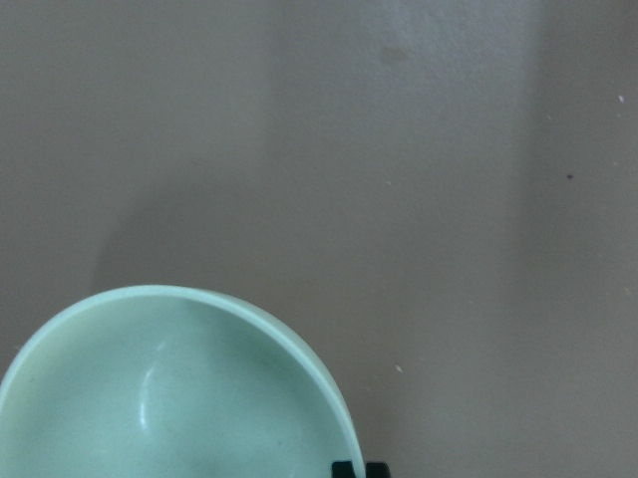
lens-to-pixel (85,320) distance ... 18.6 centimetres.
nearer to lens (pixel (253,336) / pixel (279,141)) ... Pixel (253,336).
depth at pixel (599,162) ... 22.0 centimetres.
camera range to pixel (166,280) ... 24.0 centimetres.
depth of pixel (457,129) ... 22.5 centimetres.
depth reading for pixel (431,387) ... 22.9 centimetres.
